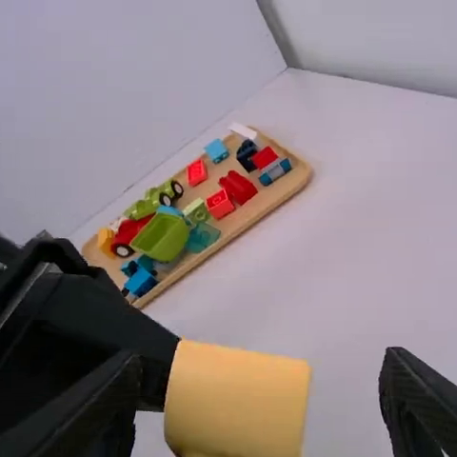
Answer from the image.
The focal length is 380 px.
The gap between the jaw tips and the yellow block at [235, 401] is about 1.7 cm.
